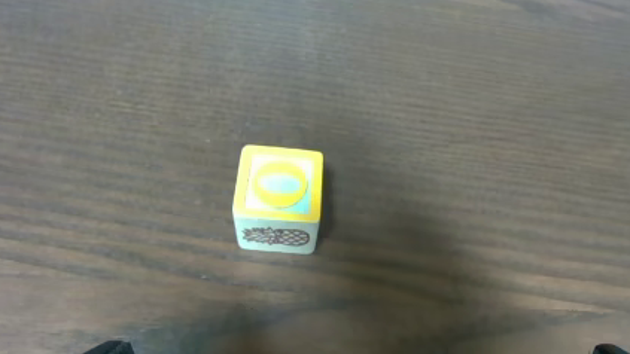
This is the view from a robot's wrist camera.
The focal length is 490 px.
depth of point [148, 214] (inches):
7.8
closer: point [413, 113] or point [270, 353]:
point [270, 353]
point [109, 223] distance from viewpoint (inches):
7.6
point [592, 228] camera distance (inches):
8.2
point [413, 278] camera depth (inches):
7.5
